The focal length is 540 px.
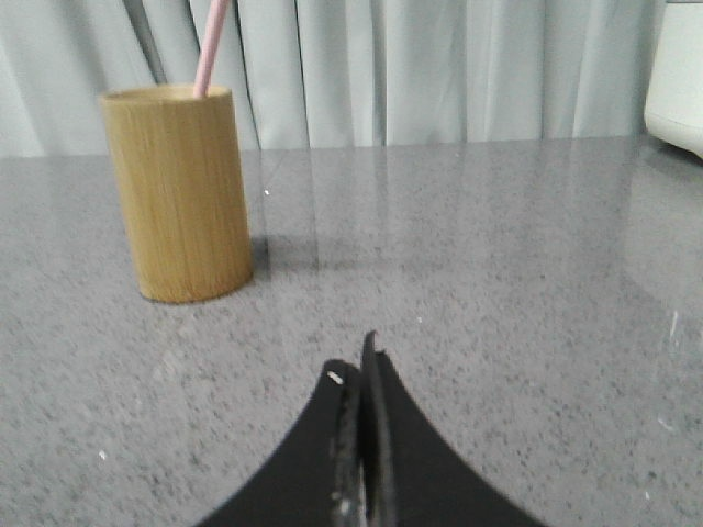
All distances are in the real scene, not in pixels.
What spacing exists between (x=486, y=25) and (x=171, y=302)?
0.555 m

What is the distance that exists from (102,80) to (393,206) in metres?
0.480

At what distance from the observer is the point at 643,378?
0.889ft

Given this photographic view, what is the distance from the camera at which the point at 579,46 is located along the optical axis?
2.279 ft

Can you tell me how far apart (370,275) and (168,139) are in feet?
0.537

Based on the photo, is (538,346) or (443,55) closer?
(538,346)

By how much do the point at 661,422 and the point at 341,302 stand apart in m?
0.188

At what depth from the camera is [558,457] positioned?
0.744 ft

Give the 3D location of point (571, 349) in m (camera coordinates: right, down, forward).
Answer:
(0.121, 0.054, 0.295)

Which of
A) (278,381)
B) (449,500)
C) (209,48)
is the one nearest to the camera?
(449,500)

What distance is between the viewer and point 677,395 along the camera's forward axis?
10.14 inches

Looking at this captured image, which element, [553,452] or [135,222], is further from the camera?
[135,222]

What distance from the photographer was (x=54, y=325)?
0.346 meters

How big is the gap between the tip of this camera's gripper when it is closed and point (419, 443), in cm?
3.8

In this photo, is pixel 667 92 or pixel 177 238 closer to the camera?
pixel 177 238

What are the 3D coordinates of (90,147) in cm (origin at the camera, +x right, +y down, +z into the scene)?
(-36.9, -14.8, 78.3)

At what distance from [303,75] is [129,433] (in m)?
0.577

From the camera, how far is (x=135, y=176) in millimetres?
331

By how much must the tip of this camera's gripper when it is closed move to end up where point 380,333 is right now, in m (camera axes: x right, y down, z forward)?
(0.016, 0.017, 0.204)

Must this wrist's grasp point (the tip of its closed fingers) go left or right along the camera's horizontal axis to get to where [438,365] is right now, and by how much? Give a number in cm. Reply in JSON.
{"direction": "right", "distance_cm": 4.5}

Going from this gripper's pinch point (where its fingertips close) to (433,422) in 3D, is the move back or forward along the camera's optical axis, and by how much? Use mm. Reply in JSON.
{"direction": "forward", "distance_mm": 132}

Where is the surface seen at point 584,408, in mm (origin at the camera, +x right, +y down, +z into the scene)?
(110, 73, 252)

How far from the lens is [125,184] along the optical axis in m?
0.339

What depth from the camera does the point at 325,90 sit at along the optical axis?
2.414 ft

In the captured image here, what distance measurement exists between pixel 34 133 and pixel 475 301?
0.707m

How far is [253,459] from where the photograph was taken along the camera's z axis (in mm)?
234

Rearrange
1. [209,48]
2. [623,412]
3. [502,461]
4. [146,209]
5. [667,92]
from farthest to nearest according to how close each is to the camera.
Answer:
[667,92]
[146,209]
[209,48]
[623,412]
[502,461]
